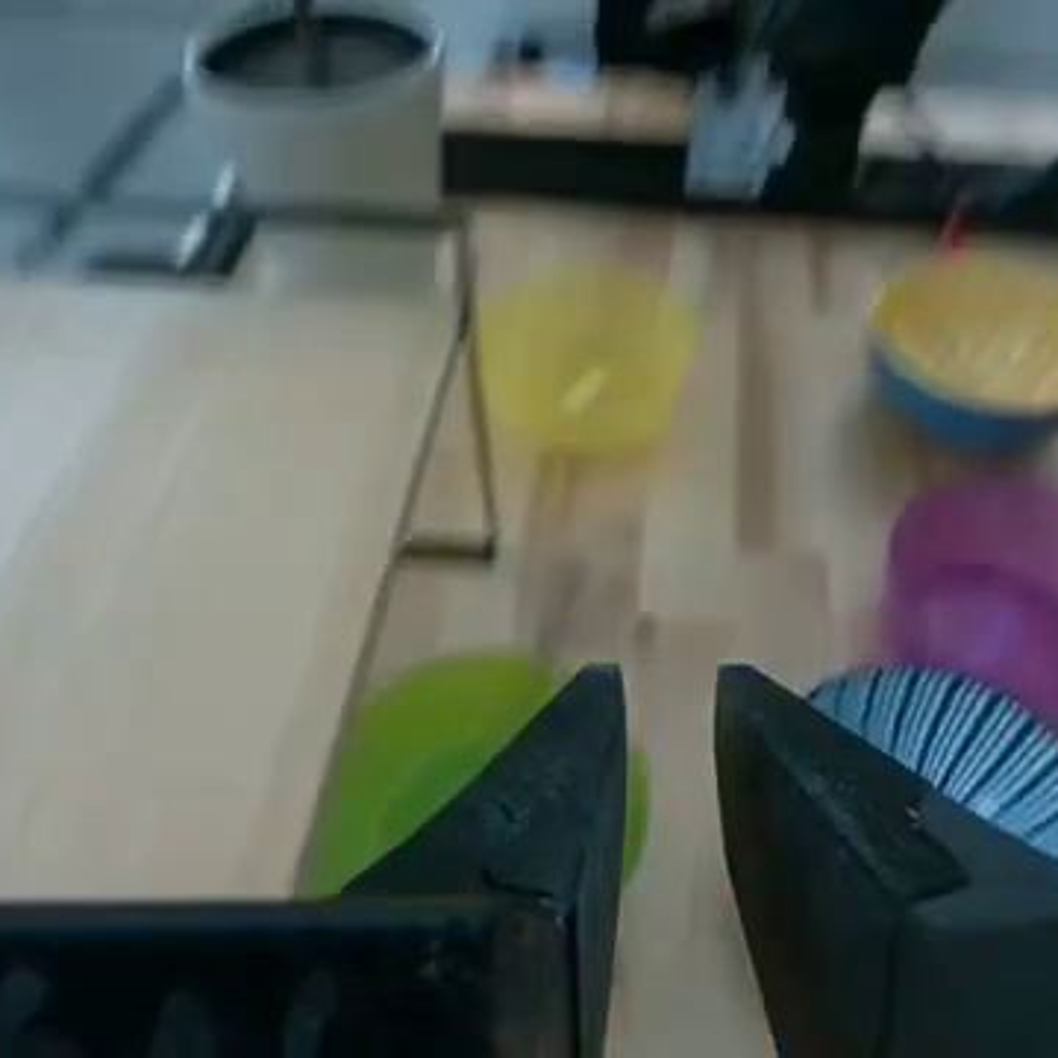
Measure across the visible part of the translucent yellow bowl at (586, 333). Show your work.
Physical size ≈ 11.9 cm
Edge pixels: (483, 360), (689, 360)
Size in pixels = 689 - 483 = 206 px
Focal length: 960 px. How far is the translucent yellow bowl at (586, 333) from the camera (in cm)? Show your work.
Distance from the camera = focal length × physical size / size in pixels = 960 × 11.9 / 206 = 55.5 cm
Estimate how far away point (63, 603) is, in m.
0.266
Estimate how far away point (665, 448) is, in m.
0.511
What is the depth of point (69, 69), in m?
2.537
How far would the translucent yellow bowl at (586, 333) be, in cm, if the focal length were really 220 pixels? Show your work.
Distance from the camera = focal length × physical size / size in pixels = 220 × 11.9 / 206 = 12.7 cm
